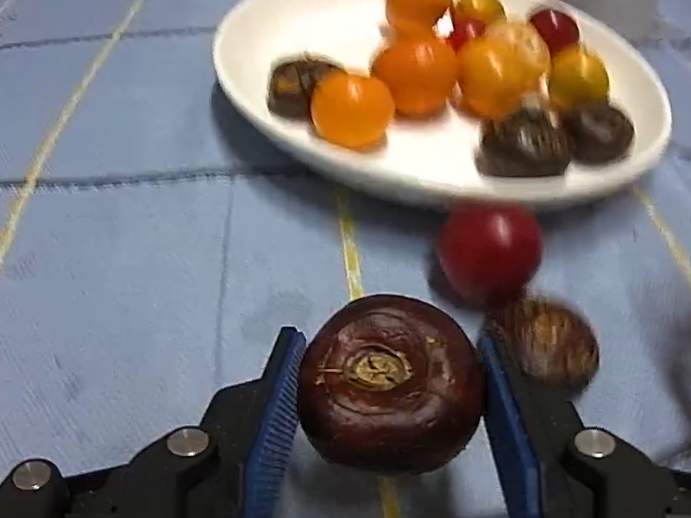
### Which border of the image, right or left, is nearer to the red tomato located at (490,246)?
Right

### Which half of the photo, left or right, would you crop off to get rid of the red tomato located at (490,246)?
Right

### Measuring distance in pixels from the image's bottom edge, which of the red tomato located at (490,246) or the dark chestnut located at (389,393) is farther?
The red tomato

### Rotate this image 180 degrees: would the dark chestnut then appear higher than the red tomato located at (490,246)?
Yes

